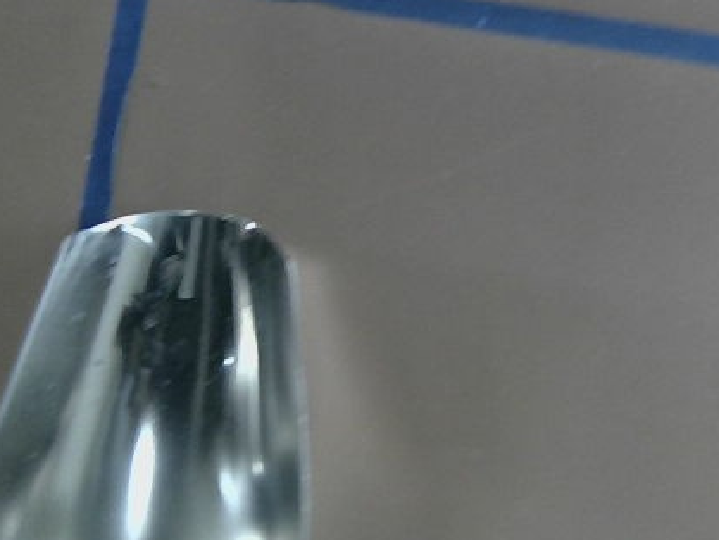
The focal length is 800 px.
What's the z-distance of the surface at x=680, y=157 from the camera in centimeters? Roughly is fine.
25
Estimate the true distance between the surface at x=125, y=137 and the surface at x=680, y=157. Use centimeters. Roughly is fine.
18
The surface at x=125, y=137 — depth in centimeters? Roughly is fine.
27
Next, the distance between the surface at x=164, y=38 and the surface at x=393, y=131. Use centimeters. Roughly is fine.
8
